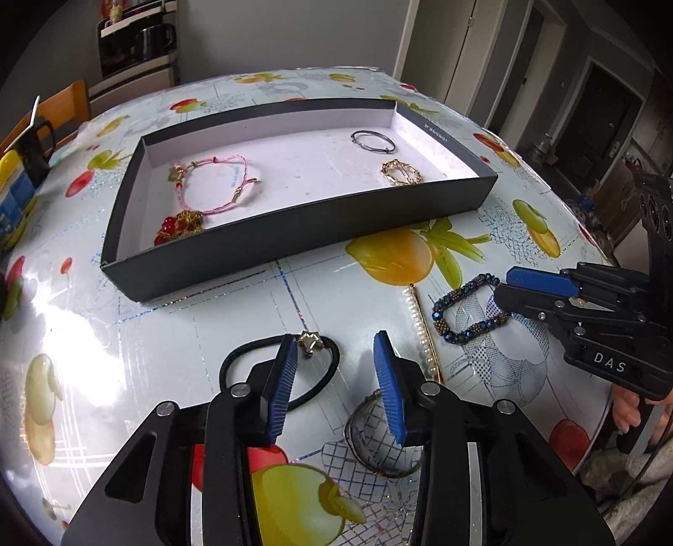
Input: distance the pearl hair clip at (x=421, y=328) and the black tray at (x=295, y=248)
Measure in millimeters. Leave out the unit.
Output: 87
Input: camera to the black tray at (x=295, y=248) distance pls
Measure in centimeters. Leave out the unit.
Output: 15.4
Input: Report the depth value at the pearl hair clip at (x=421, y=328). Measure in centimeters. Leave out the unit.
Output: 13.8
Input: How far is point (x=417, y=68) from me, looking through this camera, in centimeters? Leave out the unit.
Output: 148.9
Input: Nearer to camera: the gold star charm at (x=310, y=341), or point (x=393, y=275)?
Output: gold star charm at (x=310, y=341)
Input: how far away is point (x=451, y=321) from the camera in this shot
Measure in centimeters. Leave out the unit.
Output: 14.6
